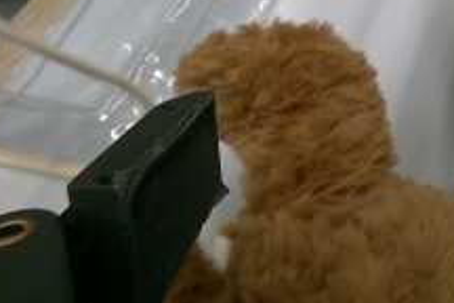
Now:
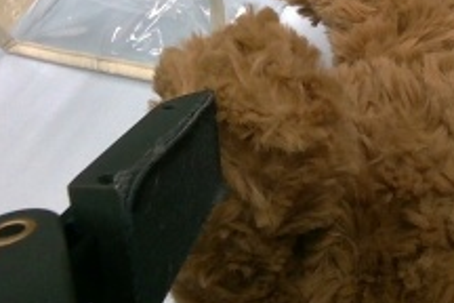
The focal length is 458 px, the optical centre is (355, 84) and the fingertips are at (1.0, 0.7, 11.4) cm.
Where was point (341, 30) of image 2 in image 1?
[251, 176]
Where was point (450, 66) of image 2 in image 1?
[338, 222]
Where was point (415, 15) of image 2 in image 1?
[310, 169]
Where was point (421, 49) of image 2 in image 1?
[315, 203]
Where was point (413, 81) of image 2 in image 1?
[300, 247]
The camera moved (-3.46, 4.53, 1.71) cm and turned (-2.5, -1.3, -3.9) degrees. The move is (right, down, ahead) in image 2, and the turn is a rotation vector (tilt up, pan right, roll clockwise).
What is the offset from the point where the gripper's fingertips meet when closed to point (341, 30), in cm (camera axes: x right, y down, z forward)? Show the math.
Match in image 1: (251, 176)
Lens distortion: small
Without the rotation = (251, 176) rotated by (2.5, 1.3, 3.9) degrees = (257, 148)
Disparity in y = 148 - 30 = 118 px
Pixels from centre = 148 - 84 = 64 px
Depth = (focal length * move down - pixels from centre * move ahead) / disparity = (458 * 4.53 - 64 * 1.71) / 118 = (2074.74 - 109.44) / 118 = 1965.3 / 118 = 16.7 cm
Right of the camera = (x - centre x) * depth / focal length = (341 - 355) * 16.7 / 458 = -0.5 cm
Down from the camera = (y - centre y) * depth / focal length = (30 - 84) * 16.7 / 458 = -2.0 cm
Offset = (right, down, depth) - fingertips = (-0.5, -2.0, 16.7) - (1.0, 0.7, 11.4) = (-1.5, -2.7, 5.3) cm
Between the fingers? no
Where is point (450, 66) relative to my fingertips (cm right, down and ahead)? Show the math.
Match in image 1: (338, 222)
Lens distortion: small
Without the rotation = (338, 222) rotated by (2.5, 1.3, 3.9) degrees = (340, 199)
Disparity in y = 199 - 66 = 133 px
Pixels from centre = 199 - 84 = 115 px
Depth = (focal length * move down - pixels from centre * move ahead) / disparity = (458 * 4.53 - 115 * 1.71) / 133 = (2074.74 - 196.65) / 133 = 1878.09 / 133 = 14.1 cm
Right of the camera = (x - centre x) * depth / focal length = (450 - 355) * 14.1 / 458 = 2.9 cm
Down from the camera = (y - centre y) * depth / focal length = (66 - 84) * 14.1 / 458 = -0.6 cm
Offset = (right, down, depth) - fingertips = (2.9, -0.6, 14.1) - (1.0, 0.7, 11.4) = (1.9, -1.3, 2.7) cm
Between the fingers? no
